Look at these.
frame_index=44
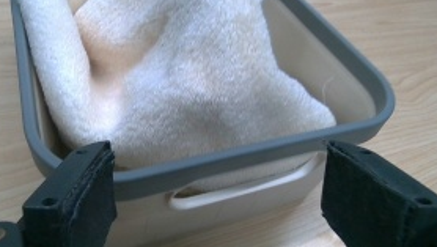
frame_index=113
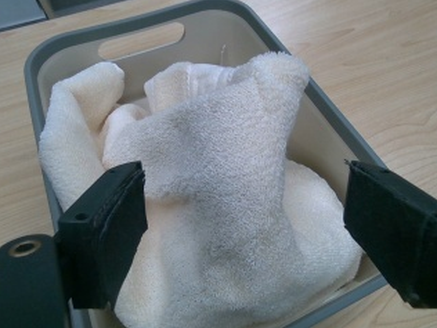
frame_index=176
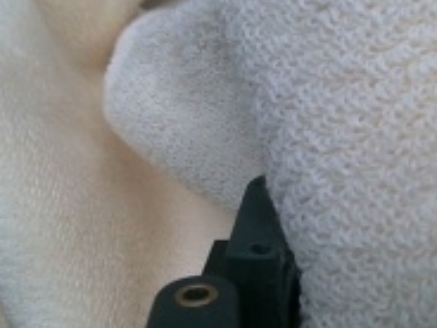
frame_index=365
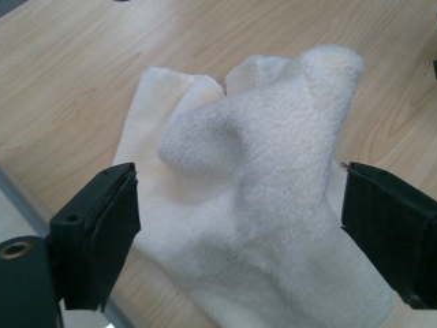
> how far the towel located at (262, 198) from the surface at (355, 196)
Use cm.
8.8 centimeters
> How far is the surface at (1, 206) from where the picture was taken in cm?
26.4 centimeters
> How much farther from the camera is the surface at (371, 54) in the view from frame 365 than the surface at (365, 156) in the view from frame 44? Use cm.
24.9 centimeters
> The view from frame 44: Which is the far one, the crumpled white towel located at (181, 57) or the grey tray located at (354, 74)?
The grey tray
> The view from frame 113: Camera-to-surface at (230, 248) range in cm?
13.0 centimeters
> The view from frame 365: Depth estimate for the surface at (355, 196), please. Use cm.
9.3 centimeters
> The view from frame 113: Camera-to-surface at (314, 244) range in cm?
15.8 centimeters
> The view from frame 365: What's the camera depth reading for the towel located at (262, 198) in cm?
17.9 centimeters
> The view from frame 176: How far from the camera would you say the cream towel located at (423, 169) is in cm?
7.0 centimeters
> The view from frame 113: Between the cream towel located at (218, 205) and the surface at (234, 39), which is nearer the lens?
The cream towel located at (218, 205)
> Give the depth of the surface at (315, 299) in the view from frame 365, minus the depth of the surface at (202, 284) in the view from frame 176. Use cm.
12.0 centimeters
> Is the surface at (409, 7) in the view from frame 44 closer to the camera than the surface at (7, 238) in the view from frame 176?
No
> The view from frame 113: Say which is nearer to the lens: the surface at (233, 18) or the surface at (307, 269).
The surface at (307, 269)
